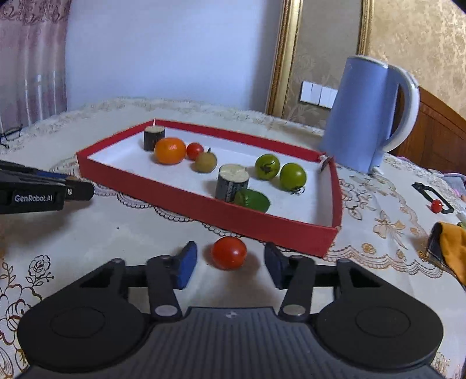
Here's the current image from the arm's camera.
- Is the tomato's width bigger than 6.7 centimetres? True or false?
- false
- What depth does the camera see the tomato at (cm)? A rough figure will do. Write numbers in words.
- sixteen centimetres
